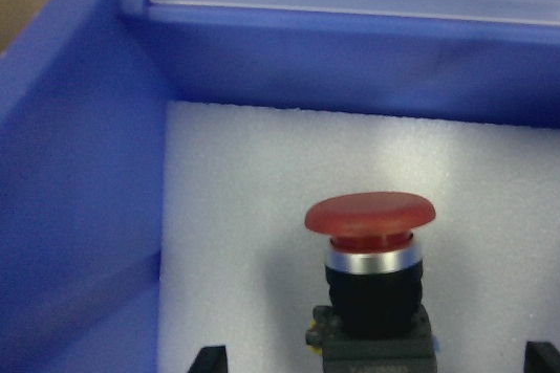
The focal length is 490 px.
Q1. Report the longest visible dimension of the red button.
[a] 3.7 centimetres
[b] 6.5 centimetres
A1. [a]

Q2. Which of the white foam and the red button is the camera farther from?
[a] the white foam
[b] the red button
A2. [a]

